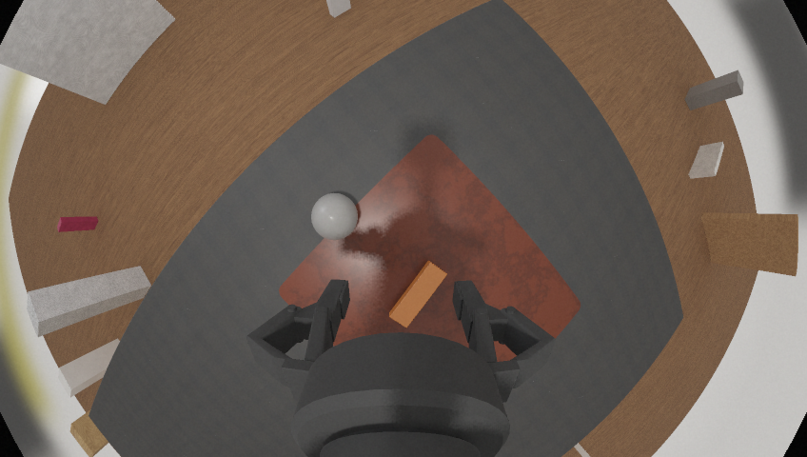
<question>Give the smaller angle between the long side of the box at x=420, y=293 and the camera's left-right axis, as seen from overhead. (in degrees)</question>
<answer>54</answer>
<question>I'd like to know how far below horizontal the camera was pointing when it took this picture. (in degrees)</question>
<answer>86</answer>
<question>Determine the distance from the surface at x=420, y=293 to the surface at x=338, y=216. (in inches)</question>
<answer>5.6</answer>
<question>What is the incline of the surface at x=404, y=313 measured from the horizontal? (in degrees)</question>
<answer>0</answer>
